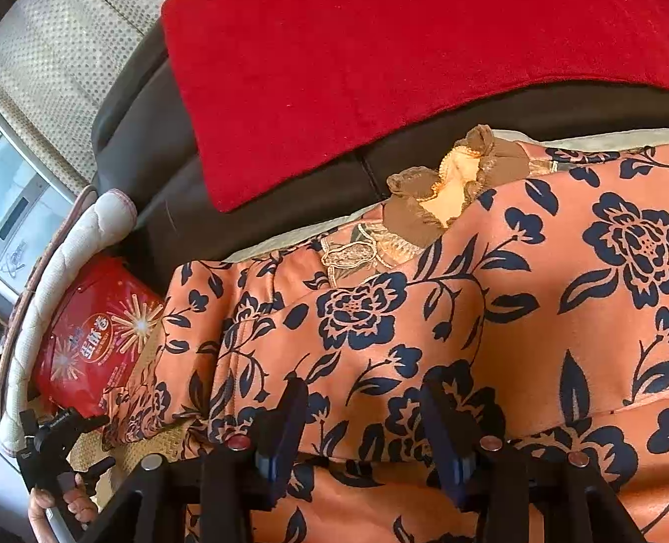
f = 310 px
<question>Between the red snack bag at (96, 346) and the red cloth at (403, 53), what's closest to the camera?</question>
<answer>red cloth</answer>
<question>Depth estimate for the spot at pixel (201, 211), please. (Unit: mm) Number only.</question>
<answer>431</answer>
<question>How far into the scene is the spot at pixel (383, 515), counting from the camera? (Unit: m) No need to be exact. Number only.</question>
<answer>0.11</answer>
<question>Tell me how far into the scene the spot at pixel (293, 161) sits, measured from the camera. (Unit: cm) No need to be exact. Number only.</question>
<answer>34</answer>
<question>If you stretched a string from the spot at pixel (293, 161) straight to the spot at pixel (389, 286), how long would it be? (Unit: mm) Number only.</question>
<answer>217</answer>
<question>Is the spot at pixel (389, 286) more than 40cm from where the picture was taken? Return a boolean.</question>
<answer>False</answer>
